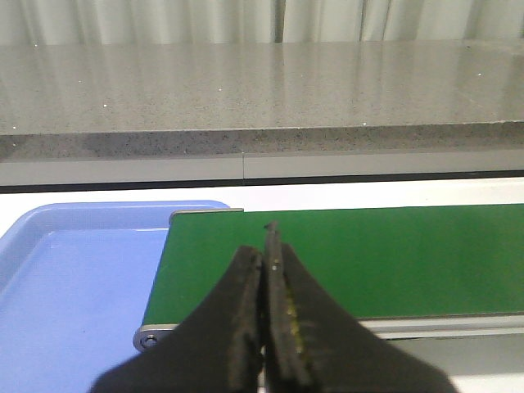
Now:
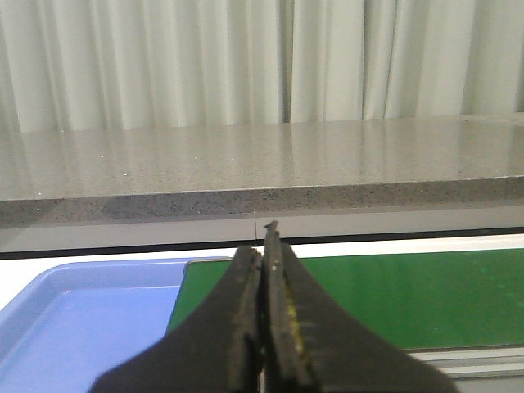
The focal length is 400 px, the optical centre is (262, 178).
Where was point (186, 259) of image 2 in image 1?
[172, 205]
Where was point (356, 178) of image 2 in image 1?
[349, 118]
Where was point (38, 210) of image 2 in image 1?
[14, 145]
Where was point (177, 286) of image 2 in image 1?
[163, 230]
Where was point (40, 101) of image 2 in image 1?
[8, 11]
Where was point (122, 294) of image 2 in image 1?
[108, 236]
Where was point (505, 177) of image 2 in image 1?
[502, 121]
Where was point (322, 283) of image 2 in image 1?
[308, 240]
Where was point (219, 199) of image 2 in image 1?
[206, 138]
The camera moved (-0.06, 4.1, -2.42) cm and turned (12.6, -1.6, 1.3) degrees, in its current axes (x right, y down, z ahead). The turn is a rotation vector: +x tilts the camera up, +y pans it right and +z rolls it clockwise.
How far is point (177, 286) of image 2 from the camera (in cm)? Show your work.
Same point in image 1: (163, 230)
Lens distortion: small
Corrected for the turn = (163, 230) rotated by (-12.6, 1.6, -1.3) degrees = (172, 325)
Disparity in y = 325 - 286 = 39 px
Pixels from centre = 325 - 178 = 147 px
Depth = (focal length · move down - pixels from centre · move ahead) / disparity = (400 · 4.1 - 147 · (-2.42)) / 39 = (1640 - (-355.74)) / 39 = 1995.74 / 39 = 51.2 cm
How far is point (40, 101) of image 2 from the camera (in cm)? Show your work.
Same point in image 1: (8, 11)
Lens distortion: small
Corrected for the turn = (8, 11) rotated by (-12.6, 1.6, -1.3) degrees = (36, 114)
Disparity in y = 114 - 101 = 13 px
Pixels from centre = 114 - 178 = -64 px
Depth = (focal length · move down - pixels from centre · move ahead) / disparity = (400 · 4.1 - (-64) · (-2.42)) / 13 = (1640 - 154.88) / 13 = 1485.12 / 13 = 114.2 cm
